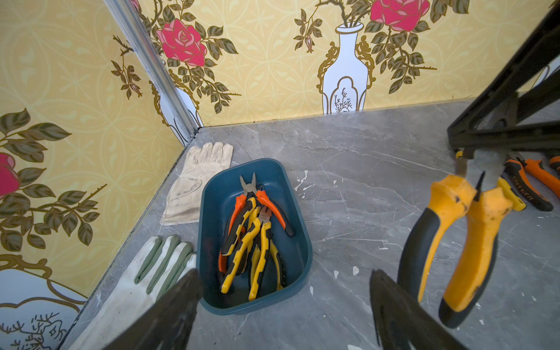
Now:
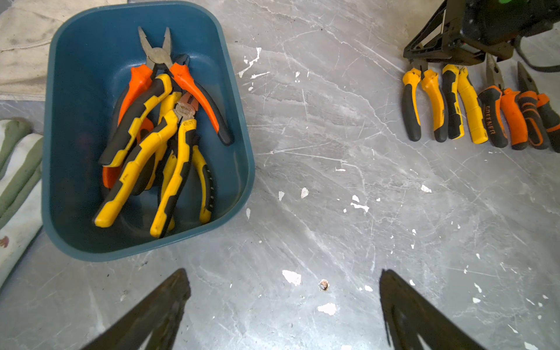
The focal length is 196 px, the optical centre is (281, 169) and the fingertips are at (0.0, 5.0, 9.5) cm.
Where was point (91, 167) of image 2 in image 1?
[212, 259]
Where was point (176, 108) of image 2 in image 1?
[259, 216]
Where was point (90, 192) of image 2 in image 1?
[211, 274]
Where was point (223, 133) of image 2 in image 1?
[288, 228]
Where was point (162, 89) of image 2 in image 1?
[251, 206]
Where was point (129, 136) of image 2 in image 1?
[236, 236]
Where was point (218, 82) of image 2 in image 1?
[282, 196]
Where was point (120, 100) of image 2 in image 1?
[230, 216]
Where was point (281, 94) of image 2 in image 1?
[325, 197]
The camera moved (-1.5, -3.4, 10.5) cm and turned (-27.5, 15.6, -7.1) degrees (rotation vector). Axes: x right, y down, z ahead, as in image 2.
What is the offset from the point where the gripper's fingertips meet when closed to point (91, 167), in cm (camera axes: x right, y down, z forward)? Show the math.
Same point in image 1: (212, 259)
Lens distortion: small
Without the rotation = (212, 259) rotated by (27.5, -15.6, 7.1) degrees = (147, 151)
Parallax in x = 147 - 91 = 56 px
Pixels from centre = 147 - 281 = -134 px
Depth = (focal length · move right - pixels from centre · move ahead) / parallax = (196 · (-1.5) - (-134) · 10.5) / 56 = (-294 - (-1407)) / 56 = 1113 / 56 = 19.9 cm
Right of the camera ≈ -19.4 cm
Down from the camera ≈ -0.1 cm
Offset = (right, down, depth) - fingertips = (-19.4, -0.1, 19.9) - (0.0, 5.0, 9.5) = (-19.4, -5.1, 10.4) cm
Would closing now pinch that exact spot? no
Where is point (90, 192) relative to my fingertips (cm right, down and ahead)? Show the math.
Same point in image 1: (211, 274)
Lens distortion: small
Without the rotation = (211, 274) rotated by (27.5, -15.6, 7.1) degrees = (148, 165)
Parallax in x = 148 - 90 = 58 px
Pixels from centre = 148 - 281 = -133 px
Depth = (focal length · move right - pixels from centre · move ahead) / parallax = (196 · (-1.5) - (-133) · 10.5) / 58 = (-294 - (-1396.5)) / 58 = 1102.5 / 58 = 19.0 cm
Right of the camera ≈ -18.7 cm
Down from the camera ≈ 2.1 cm
Offset = (right, down, depth) - fingertips = (-18.7, 2.1, 19.0) - (0.0, 5.0, 9.5) = (-18.7, -2.9, 9.5) cm
Would closing now pinch that exact spot? no
